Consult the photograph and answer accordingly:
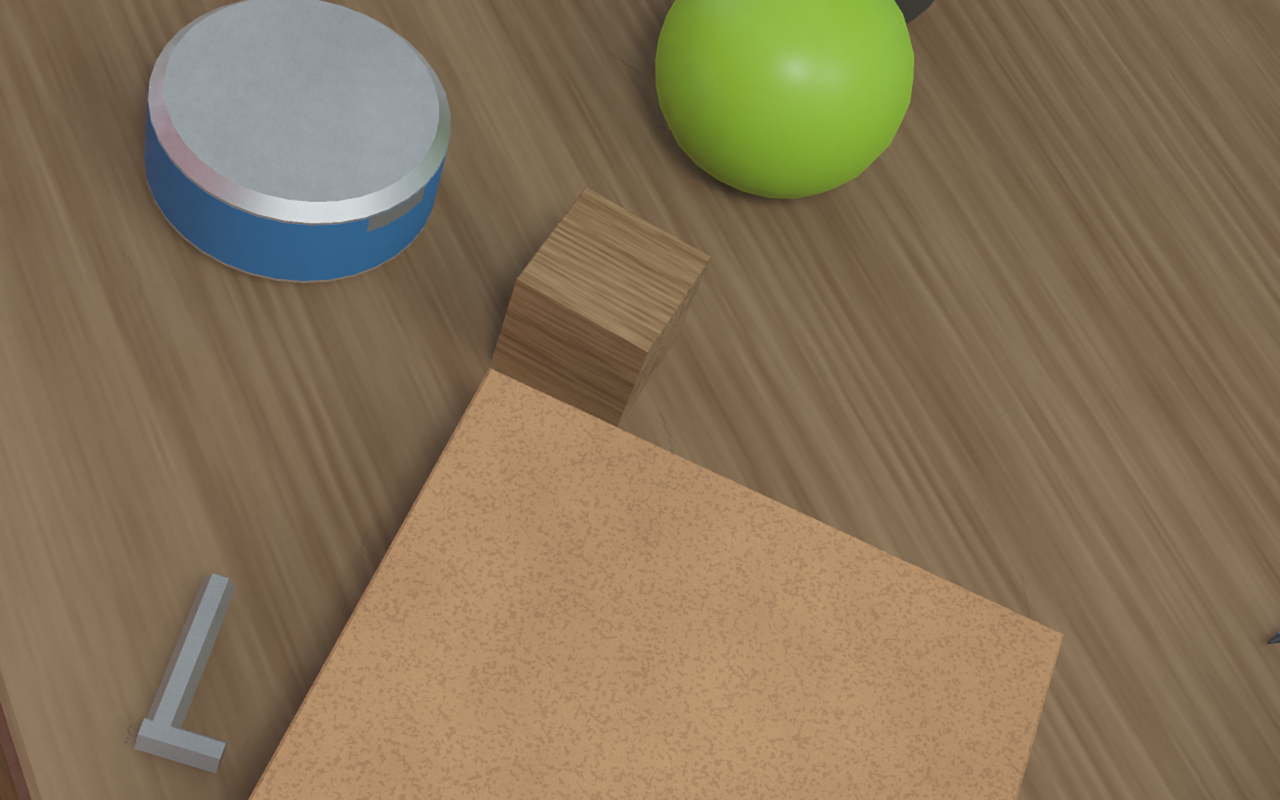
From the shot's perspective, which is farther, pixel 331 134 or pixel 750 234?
pixel 750 234

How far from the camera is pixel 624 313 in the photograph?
0.543 m

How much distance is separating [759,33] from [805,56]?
15 millimetres

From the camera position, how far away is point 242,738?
49.2cm

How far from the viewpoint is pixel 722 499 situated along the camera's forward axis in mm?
517

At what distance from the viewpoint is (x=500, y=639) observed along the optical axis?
1.570ft

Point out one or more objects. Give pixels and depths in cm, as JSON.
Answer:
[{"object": "hex key", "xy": [185, 682], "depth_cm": 48.9}]

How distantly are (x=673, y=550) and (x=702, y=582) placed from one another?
0.036 feet

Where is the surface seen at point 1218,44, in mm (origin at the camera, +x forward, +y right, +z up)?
(731, 210, 129)

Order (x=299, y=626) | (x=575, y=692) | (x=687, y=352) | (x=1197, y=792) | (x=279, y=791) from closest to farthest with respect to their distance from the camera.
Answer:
(x=279, y=791)
(x=575, y=692)
(x=299, y=626)
(x=1197, y=792)
(x=687, y=352)

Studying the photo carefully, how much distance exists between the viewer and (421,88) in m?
0.579

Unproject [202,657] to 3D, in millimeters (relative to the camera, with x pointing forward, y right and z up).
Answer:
(495, -108, -63)

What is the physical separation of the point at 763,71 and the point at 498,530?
167 millimetres

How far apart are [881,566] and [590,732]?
9.4 cm

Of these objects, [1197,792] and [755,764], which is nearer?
[755,764]

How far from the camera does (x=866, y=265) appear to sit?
0.629 metres

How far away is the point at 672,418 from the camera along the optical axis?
1.895 ft

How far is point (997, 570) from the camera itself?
1.886 ft
